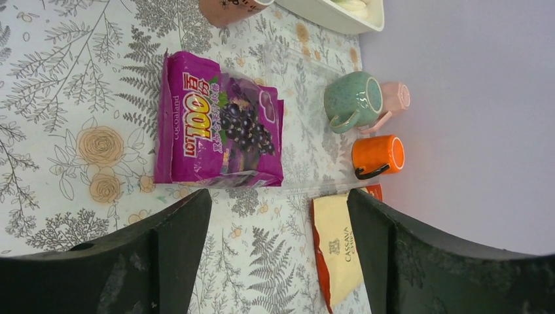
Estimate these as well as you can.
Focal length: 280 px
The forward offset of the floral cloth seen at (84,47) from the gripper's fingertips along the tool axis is 0.175 m.
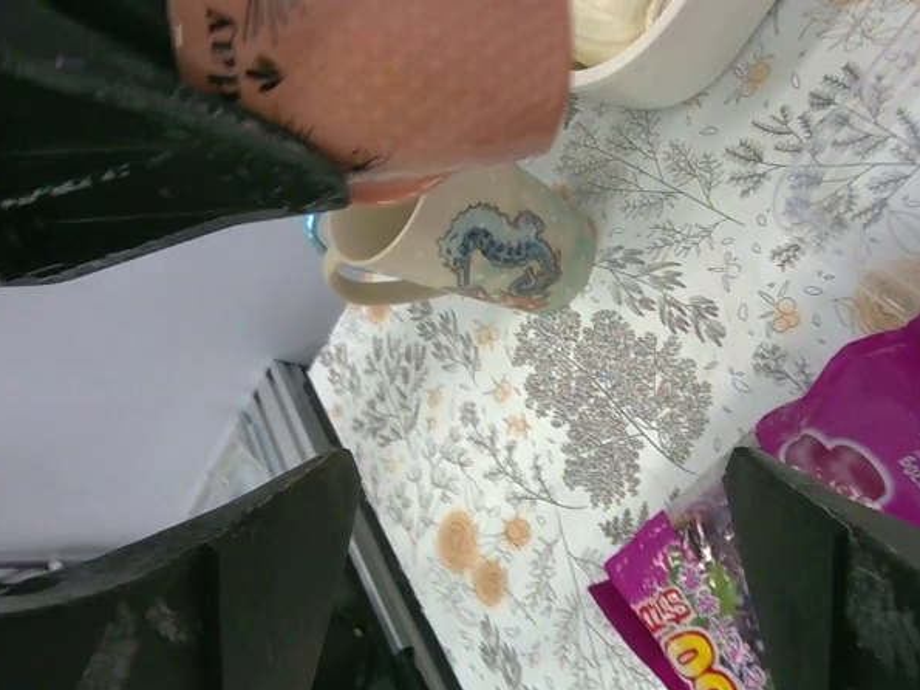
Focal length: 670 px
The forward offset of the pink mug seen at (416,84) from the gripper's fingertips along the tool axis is 0.070 m.
